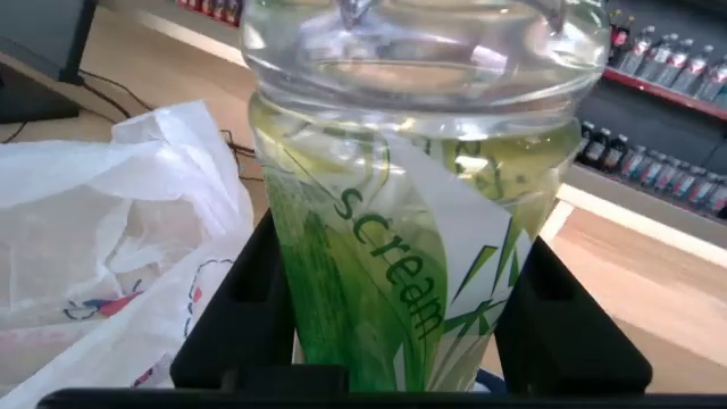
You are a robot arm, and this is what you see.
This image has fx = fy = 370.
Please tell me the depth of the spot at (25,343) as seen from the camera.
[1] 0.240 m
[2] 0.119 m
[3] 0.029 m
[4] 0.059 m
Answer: 1
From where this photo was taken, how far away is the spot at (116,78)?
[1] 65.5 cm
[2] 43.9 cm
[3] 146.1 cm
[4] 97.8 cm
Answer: 1
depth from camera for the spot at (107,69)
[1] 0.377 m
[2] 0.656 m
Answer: 2
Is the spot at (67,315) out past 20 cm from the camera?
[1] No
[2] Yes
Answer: 2
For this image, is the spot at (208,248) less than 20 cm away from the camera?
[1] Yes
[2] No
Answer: 2
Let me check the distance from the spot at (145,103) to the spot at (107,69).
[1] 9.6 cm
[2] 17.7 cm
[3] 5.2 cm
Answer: 1
